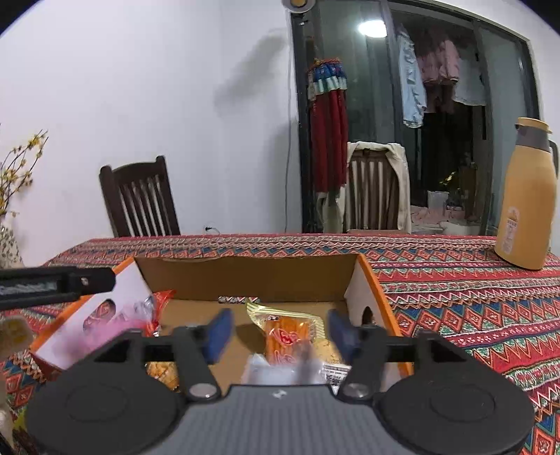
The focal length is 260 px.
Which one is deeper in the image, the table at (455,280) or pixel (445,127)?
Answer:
Pixel (445,127) lies farther out.
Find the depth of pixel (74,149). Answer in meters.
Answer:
I'd estimate 0.589 m.
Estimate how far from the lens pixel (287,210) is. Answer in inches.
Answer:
It's about 74.8 in away.
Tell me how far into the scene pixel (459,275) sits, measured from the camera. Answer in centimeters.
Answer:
Estimated at 37.2 cm.
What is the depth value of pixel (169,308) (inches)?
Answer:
About 13.5 in.
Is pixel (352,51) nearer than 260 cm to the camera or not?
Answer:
yes
